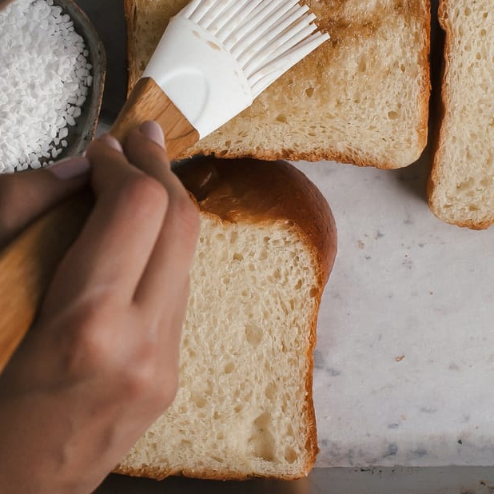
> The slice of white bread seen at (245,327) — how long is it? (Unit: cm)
11.6
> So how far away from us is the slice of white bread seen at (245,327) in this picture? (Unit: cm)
49.5
